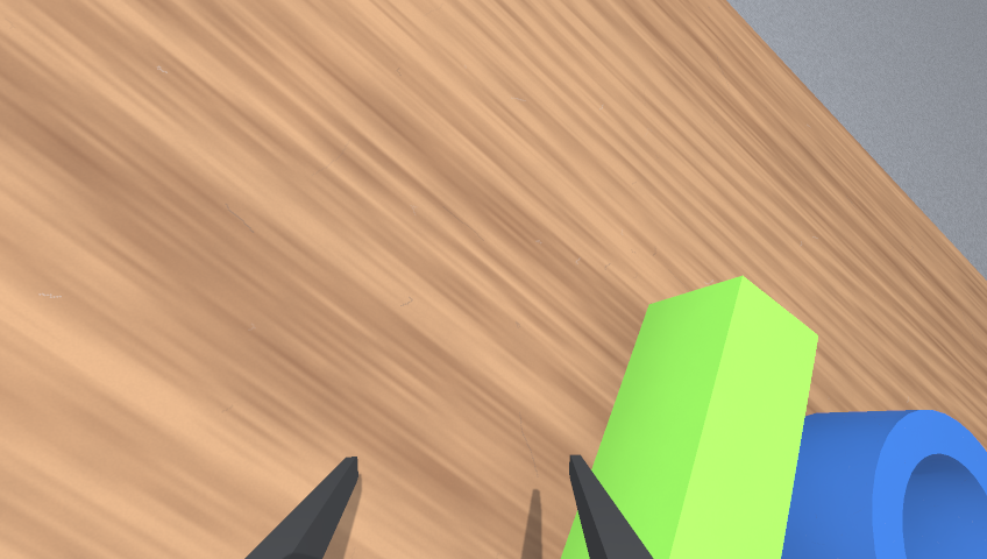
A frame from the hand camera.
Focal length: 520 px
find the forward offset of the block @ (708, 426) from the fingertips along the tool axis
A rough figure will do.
0.02 metres.
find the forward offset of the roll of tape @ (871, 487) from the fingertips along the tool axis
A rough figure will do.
0.05 metres.
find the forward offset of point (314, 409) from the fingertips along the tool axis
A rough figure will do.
0.02 metres.
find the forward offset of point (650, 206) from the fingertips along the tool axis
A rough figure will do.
0.12 metres.
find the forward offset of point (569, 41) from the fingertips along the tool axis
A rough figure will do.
0.14 metres.
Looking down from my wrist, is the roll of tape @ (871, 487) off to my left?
Nope
